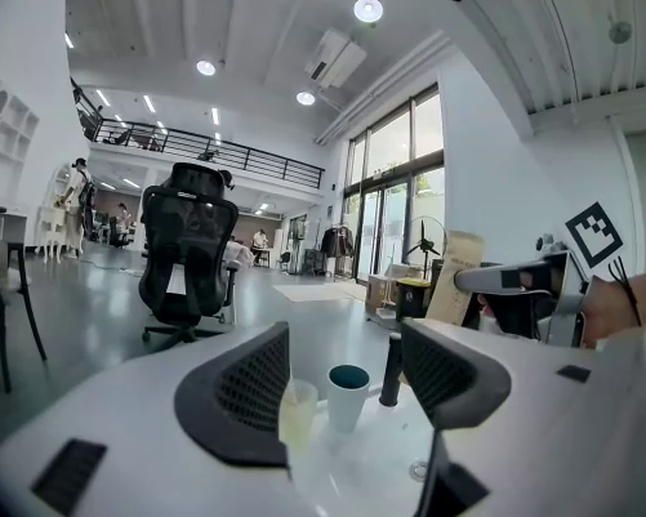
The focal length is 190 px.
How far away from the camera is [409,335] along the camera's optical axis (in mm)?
86

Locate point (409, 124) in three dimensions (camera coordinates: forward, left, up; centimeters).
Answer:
(327.7, -180.0, 281.8)

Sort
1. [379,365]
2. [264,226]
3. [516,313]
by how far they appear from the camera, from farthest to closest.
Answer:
[264,226] → [379,365] → [516,313]

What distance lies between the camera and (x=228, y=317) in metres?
1.78

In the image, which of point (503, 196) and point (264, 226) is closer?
point (503, 196)

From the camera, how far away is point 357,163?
4954mm

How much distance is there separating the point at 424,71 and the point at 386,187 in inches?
103.73

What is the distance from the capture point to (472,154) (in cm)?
194.4

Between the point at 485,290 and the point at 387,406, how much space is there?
14.82 inches

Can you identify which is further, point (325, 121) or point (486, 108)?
point (325, 121)

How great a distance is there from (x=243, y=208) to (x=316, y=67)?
5362 mm

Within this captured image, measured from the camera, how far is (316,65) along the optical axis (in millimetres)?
3069

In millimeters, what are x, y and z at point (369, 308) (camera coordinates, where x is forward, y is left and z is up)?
(2779, -662, -743)

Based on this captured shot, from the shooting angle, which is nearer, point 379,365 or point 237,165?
point 379,365

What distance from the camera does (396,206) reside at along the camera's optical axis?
365.8 cm

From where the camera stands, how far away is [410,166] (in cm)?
320.6

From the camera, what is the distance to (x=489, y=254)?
1.84 meters

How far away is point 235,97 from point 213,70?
1.40m

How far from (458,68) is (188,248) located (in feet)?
14.22

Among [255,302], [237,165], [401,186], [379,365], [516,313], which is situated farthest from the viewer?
[237,165]

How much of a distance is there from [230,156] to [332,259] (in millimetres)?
4275

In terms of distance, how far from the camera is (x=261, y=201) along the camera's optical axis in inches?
257.71

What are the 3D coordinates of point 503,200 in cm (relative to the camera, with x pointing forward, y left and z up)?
(165.4, -209.6, 61.7)
